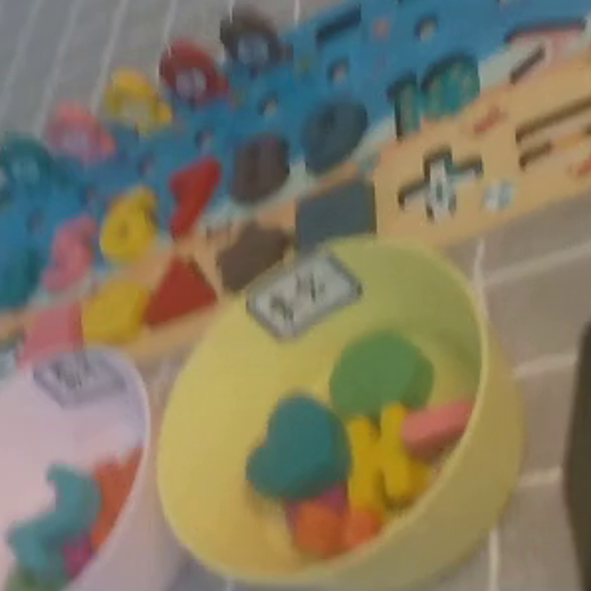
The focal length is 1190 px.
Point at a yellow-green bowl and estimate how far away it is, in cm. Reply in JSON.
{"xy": [260, 352], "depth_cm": 42.0}
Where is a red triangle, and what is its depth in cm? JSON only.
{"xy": [181, 292], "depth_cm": 50.3}
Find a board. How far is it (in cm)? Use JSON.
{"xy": [467, 94], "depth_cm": 47.2}
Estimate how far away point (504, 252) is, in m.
0.41
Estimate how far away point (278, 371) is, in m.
0.42
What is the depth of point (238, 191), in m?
0.52
